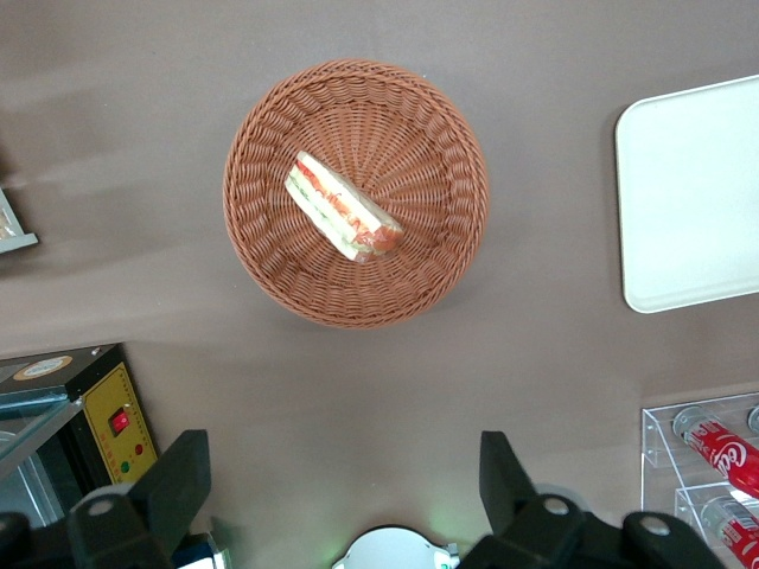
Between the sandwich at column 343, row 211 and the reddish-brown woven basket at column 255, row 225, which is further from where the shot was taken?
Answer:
The reddish-brown woven basket is farther.
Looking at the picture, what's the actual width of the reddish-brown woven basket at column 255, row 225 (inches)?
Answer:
The reddish-brown woven basket at column 255, row 225: about 11.4 in.
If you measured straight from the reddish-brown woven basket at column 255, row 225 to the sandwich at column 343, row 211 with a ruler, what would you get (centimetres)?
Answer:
Estimated: 13.4 cm.
